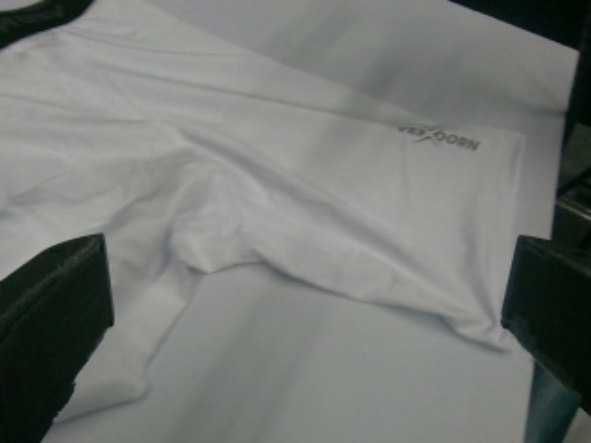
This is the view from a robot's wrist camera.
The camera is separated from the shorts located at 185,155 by 27.1 cm.
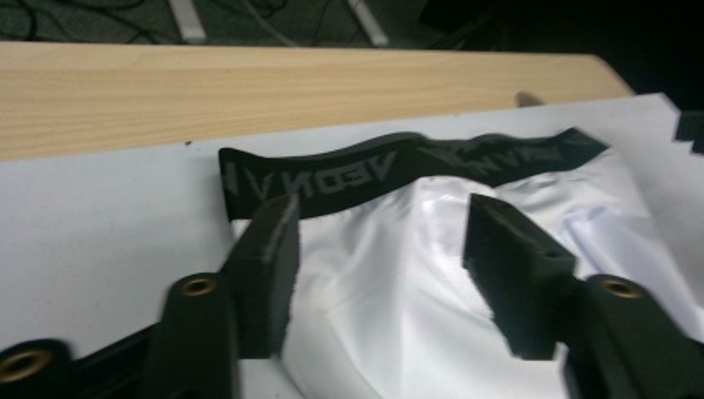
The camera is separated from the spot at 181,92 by 23.0 cm.
